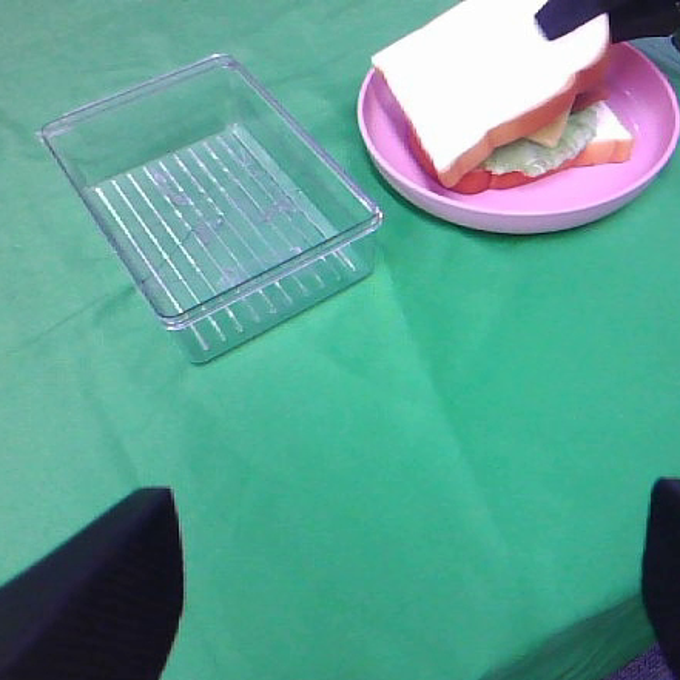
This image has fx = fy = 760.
Prompt: Before grasping, in my camera's picture, do I need to go up or down to point straight at the sandwich?
Response: up

Prompt: hmm, the plate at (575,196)... left of my hand or right?
Response: right

Prompt: The sandwich sideways from the fingers: how far (meters)? Leave out the unit. Use signs: + is left.
Response: -0.062

Prompt: Is the sandwich beyond where the jaws end up after a 0.2 m advance along their pointing direction?
Response: yes

Prompt: distance from camera to the plate (meters)? Leave out the unit.
Response: 0.490

